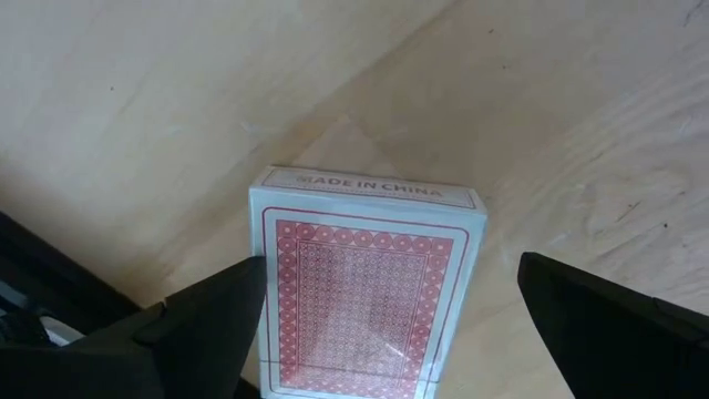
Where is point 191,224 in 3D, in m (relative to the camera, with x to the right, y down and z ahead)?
(-0.060, 0.008, 0.129)

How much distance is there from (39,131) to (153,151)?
0.122 feet

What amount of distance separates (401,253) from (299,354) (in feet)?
0.181

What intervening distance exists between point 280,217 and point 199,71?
0.048 m

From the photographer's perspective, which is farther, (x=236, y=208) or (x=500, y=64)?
(x=236, y=208)

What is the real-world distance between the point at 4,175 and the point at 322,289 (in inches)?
4.65

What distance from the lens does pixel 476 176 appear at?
0.364ft

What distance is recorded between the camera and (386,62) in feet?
0.317

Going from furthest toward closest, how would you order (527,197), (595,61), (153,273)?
(153,273) > (527,197) > (595,61)

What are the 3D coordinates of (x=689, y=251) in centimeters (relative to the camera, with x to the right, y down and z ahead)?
(11.0, 1.6, 11.8)

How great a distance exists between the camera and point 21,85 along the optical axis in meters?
0.107

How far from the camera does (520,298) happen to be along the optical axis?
13.4 centimetres

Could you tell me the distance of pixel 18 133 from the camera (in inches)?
4.54

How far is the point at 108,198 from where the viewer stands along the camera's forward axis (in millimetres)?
126

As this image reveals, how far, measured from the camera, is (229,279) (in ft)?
0.285

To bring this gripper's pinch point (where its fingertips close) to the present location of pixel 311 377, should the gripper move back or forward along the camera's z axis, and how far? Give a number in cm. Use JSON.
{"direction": "forward", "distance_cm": 2.1}

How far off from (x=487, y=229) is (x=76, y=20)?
0.446 ft

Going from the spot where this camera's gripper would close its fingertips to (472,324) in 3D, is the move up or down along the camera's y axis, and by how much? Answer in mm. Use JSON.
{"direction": "down", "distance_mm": 29}

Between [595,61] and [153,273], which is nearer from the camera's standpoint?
[595,61]

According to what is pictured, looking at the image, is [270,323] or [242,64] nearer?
[242,64]

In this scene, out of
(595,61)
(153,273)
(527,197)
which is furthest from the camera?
(153,273)

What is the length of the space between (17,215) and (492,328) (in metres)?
0.187

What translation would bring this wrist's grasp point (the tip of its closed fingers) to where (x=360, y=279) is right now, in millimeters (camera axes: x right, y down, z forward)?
(-9, 4, 0)

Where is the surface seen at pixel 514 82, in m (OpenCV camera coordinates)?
(0.042, -0.033, 0.096)

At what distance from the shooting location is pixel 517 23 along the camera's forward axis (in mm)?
89

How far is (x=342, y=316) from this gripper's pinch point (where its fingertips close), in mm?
24

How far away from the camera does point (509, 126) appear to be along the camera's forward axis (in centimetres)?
10.2
